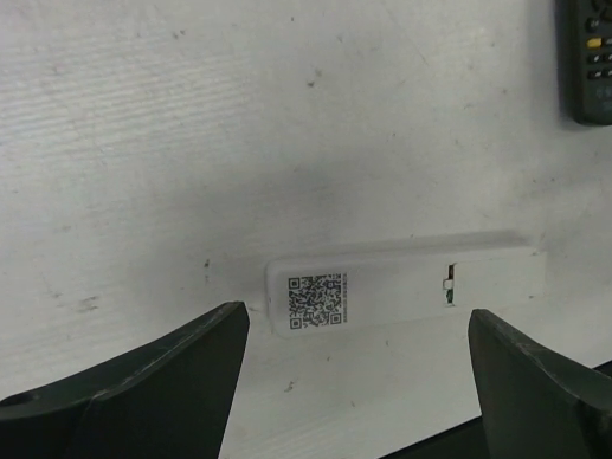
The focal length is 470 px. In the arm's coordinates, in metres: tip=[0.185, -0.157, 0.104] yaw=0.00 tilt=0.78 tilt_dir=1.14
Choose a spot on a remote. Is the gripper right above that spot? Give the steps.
Remote: at (604, 4)
Spot straight below the gripper: (304, 272)
Error right in the picture ≈ 0.160 m
Error up in the picture ≈ 0.132 m
Picture right, in the arm's axes = (cos(yaw), sin(yaw)) = (cos(0.00), sin(0.00)) = (1.000, 0.000)
Picture up, in the arm's axes = (-sin(yaw), cos(yaw)) = (0.000, 1.000)
Move = error right × picture right + error up × picture up = 0.160 × (1.000, 0.000) + 0.132 × (0.000, 1.000) = (0.160, 0.132) m
Goal = tip + move = (0.185, -0.157) + (0.160, 0.132) = (0.345, -0.025) m
Distance to move = √(0.160² + 0.132²) = 0.207 m
Lined up (within 0.02 m)? 0.207 ≥ 0.02, so no
